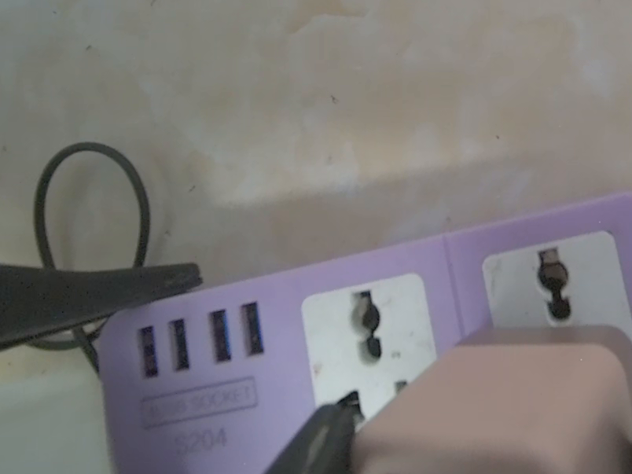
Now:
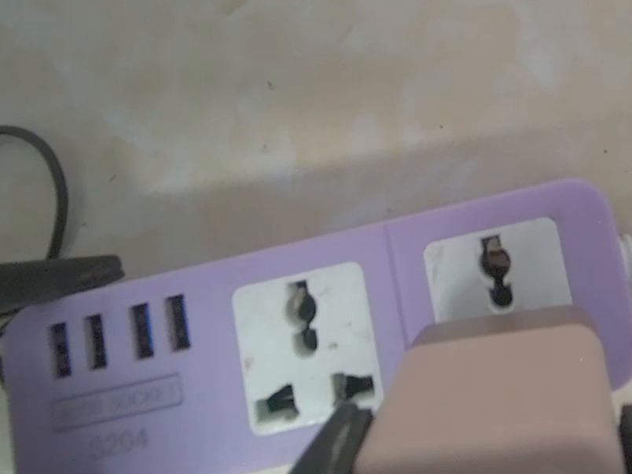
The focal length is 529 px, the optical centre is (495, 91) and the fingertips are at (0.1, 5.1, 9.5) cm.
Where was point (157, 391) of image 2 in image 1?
[234, 393]
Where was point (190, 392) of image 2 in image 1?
[264, 395]
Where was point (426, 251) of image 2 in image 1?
[484, 264]
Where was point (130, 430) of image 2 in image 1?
[210, 429]
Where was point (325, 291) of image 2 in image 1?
[388, 301]
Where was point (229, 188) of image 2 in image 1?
[297, 198]
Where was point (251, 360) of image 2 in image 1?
[319, 366]
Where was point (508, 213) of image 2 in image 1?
[565, 226]
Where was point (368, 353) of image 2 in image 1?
[428, 362]
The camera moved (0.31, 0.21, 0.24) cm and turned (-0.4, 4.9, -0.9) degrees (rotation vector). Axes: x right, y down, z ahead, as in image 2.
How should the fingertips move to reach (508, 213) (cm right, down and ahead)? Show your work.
In image 1: (565, 226)
Lens distortion: small
Corrected for the turn = (565, 226) rotated by (0.4, -4.9, 0.9) degrees = (517, 222)
Disparity in x = 517 - 508 = 9 px, too small to triangulate
Depth: about 12.2 cm
Right of the camera: about 0.3 cm
Down from the camera: about 2.6 cm
Offset = (right, down, depth) - fingertips = (0.3, 2.6, 12.2) - (0.1, 5.1, 9.5) = (0.2, -2.5, 2.7) cm
Would the fingertips close on that exact spot? no
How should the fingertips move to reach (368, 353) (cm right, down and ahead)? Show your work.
In image 1: (428, 362)
Lens distortion: small
Corrected for the turn = (428, 362) rotated by (0.4, -4.9, 0.9) degrees = (377, 360)
Disparity in x = 377 - 368 = 9 px, too small to triangulate
Depth: about 12.2 cm
Right of the camera: about -2.9 cm
Down from the camera: about 5.6 cm
Offset = (right, down, depth) - fingertips = (-2.9, 5.6, 12.2) - (0.1, 5.1, 9.5) = (-3.0, 0.5, 2.7) cm
Would the fingertips close on that exact spot? no
